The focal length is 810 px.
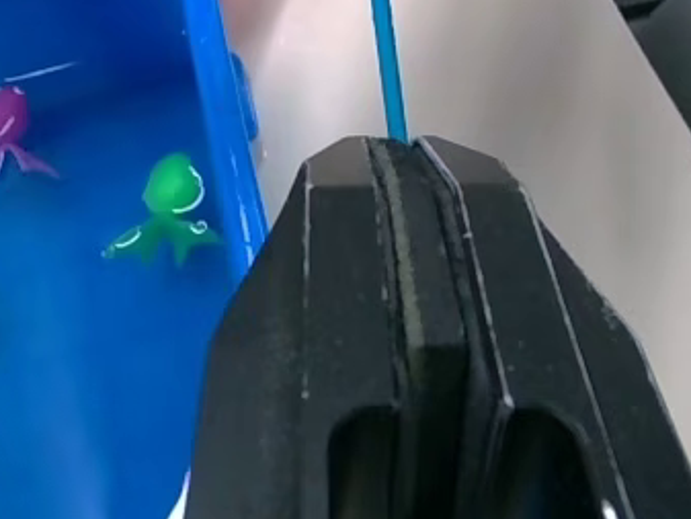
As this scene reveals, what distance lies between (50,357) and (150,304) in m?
0.04

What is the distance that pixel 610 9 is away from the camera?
0.33m

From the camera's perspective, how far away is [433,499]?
65 mm

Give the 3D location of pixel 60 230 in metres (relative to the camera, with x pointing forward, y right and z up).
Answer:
(0.281, -0.099, 0.010)

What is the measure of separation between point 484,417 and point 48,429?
0.717 ft

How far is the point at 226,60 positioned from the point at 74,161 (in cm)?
9.2

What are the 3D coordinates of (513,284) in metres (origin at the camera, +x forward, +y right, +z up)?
(0.064, 0.013, -0.002)

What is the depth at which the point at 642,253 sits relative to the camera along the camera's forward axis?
276 mm

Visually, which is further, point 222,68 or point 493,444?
point 222,68

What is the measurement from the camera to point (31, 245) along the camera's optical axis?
280 millimetres

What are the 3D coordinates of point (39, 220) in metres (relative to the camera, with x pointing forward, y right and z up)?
(0.284, -0.108, 0.014)

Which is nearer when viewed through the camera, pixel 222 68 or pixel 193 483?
pixel 193 483

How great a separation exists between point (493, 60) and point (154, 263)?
0.16 m

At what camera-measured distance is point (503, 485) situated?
6.2 cm

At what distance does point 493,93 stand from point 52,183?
0.17m

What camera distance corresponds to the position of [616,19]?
0.33 metres

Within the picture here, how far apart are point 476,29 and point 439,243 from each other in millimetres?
283

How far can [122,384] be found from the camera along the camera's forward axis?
0.831ft

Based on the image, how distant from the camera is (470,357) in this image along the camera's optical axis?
0.06 metres

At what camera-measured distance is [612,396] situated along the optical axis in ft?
0.19
